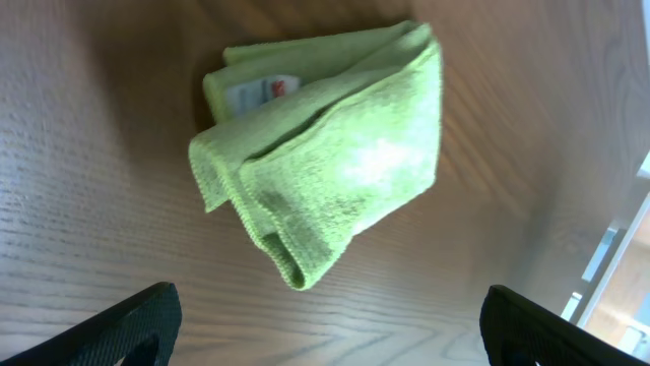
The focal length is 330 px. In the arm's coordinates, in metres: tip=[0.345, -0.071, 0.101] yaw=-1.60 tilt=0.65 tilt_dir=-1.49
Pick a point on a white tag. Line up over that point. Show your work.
White tag: at (249, 95)
Where the gripper would land: (215, 195)
Gap right in the image ≈ 0.024 m
Gap up in the image ≈ 0.046 m
Image right, in the arm's axes = (cos(yaw), sin(yaw)) = (cos(-1.60), sin(-1.60)) = (-0.029, -1.000)
Image up, in the arm's axes = (-sin(yaw), cos(yaw)) = (1.000, -0.029)
Move = gap right * image right + gap up * image up = 0.024 * (-0.029, -1.000) + 0.046 * (1.000, -0.029) = (0.045, -0.025) m
Target = tip + move = (0.345, -0.071) + (0.045, -0.025) = (0.390, -0.096) m
Distance to move = sqrt(0.045^2 + (-0.025)^2) = 0.051 m
Lined up before the move (within 0.02 m)? 0.051 >= 0.02, so no
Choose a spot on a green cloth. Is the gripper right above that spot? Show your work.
Green cloth: at (321, 159)
Where the gripper would land: (215, 195)
Gap right in the image ≈ 0.059 m
Gap up in the image ≈ 0.010 m
Image right, in the arm's axes = (cos(yaw), sin(yaw)) = (cos(-1.60), sin(-1.60)) = (-0.029, -1.000)
Image up, in the arm's axes = (-sin(yaw), cos(yaw)) = (1.000, -0.029)
Move = gap right * image right + gap up * image up = 0.059 * (-0.029, -1.000) + 0.010 * (1.000, -0.029) = (0.008, -0.059) m
Target = tip + move = (0.345, -0.071) + (0.008, -0.059) = (0.353, -0.130) m
Distance to move = sqrt(0.008^2 + (-0.059)^2) = 0.060 m
Lined up (within 0.02 m)? 0.060 >= 0.02, so no
